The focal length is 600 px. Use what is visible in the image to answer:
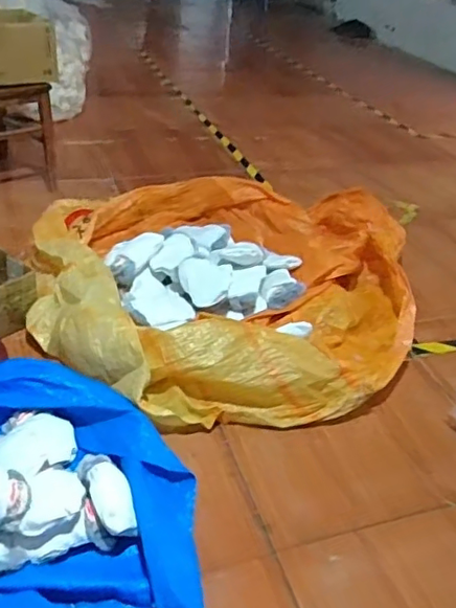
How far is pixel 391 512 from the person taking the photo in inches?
47.93

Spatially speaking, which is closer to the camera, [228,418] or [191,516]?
[191,516]

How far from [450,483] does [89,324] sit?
0.883 m

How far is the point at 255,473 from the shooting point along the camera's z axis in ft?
4.164

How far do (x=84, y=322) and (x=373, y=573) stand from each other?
0.804m

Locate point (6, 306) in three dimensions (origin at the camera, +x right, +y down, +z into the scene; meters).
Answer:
(-0.548, 0.005, 1.493)

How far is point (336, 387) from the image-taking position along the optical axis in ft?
4.608

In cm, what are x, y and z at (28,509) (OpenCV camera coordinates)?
(-34.3, 35.3, 104.1)

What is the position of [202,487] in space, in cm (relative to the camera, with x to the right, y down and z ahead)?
(-5.2, 37.4, 123.5)

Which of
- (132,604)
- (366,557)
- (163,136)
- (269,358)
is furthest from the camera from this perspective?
(163,136)

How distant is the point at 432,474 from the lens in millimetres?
1364

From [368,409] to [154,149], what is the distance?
1547 millimetres

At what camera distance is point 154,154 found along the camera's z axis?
250.3cm

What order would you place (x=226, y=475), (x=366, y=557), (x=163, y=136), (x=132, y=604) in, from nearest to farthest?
(x=132, y=604) → (x=366, y=557) → (x=226, y=475) → (x=163, y=136)

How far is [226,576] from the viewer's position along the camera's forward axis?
3.463ft

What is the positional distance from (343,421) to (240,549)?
0.401 m

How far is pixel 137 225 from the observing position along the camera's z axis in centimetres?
198.6

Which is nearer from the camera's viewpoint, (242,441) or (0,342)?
(242,441)

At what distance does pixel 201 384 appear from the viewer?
1363 mm

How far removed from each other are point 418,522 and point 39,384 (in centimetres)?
84.0

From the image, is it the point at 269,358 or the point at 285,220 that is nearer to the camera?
the point at 269,358

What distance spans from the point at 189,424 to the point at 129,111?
191.4 cm

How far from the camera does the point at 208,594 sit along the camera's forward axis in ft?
3.362
